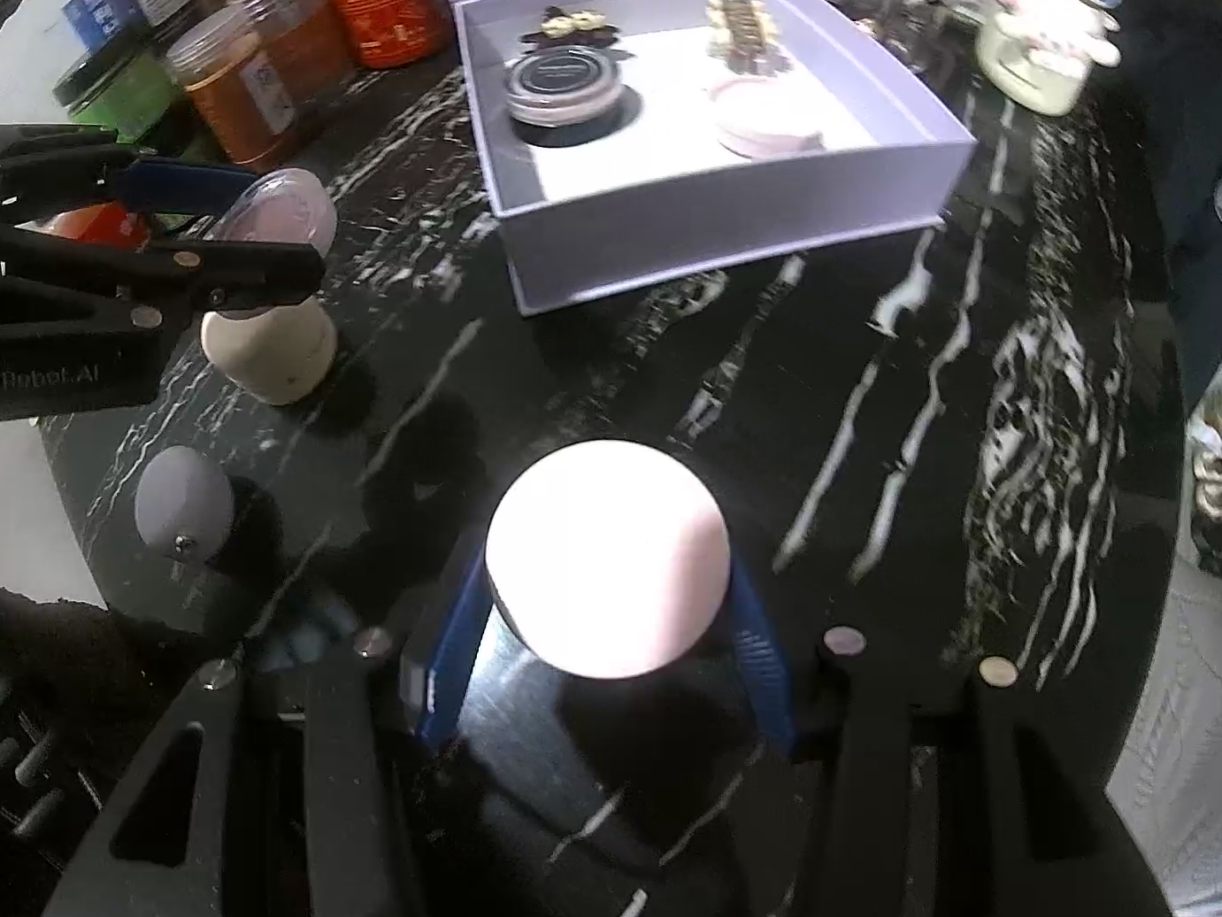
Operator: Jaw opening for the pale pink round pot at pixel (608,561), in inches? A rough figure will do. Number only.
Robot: 2
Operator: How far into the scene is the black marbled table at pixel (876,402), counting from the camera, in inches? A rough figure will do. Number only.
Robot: 8
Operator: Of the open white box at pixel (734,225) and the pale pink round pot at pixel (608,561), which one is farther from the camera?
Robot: open white box
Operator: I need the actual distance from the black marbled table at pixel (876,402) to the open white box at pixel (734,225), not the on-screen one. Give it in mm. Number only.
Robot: 95
